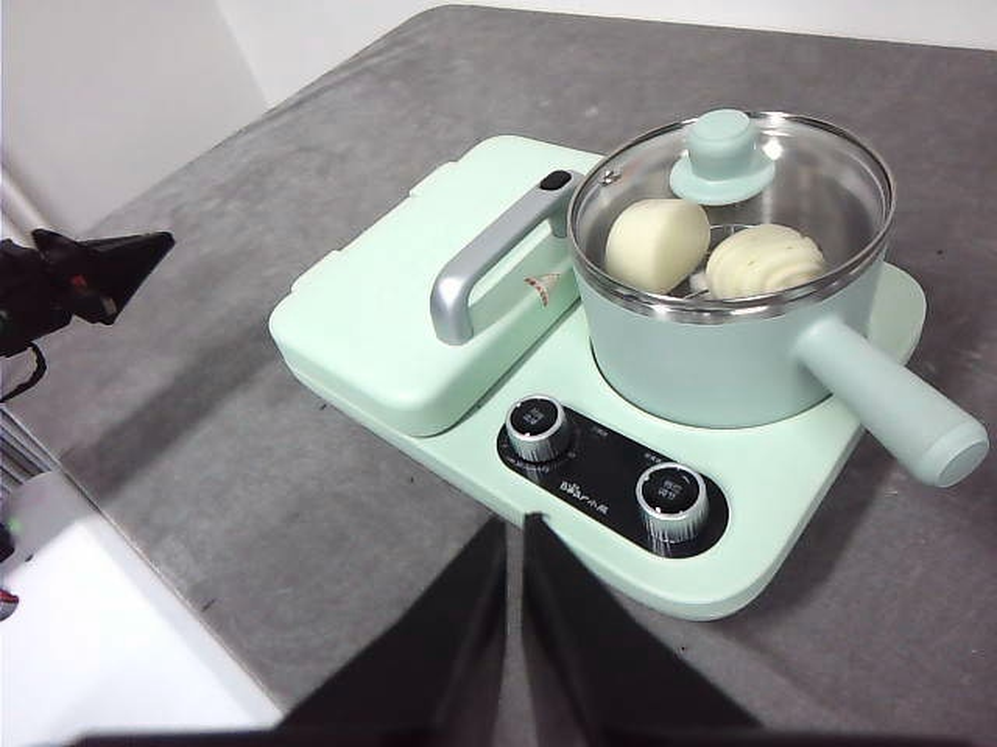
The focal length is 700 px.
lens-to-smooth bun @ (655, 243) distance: 38.1 cm.
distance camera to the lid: 33.5 cm.
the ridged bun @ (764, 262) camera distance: 35.5 cm.
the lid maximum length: 15.5 cm.
